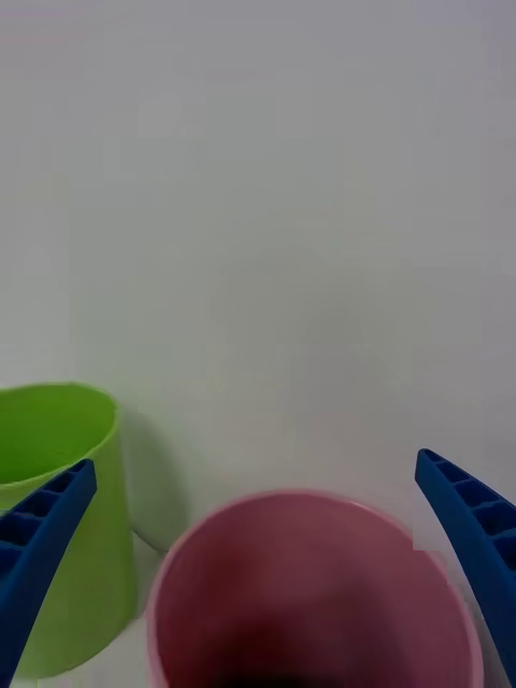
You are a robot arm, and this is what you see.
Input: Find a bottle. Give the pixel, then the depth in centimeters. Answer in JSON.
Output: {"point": null, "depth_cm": null}
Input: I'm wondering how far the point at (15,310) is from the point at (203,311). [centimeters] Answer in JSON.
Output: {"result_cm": 34.6}
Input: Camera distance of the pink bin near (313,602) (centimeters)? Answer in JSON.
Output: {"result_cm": 31.0}
